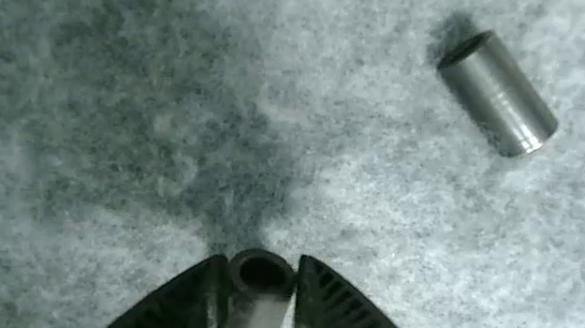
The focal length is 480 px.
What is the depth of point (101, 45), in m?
0.131
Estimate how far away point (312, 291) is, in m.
0.112
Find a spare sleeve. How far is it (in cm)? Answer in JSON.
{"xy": [498, 93], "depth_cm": 13.5}
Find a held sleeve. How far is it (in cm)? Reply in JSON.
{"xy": [252, 314], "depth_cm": 11.9}
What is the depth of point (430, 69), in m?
0.146
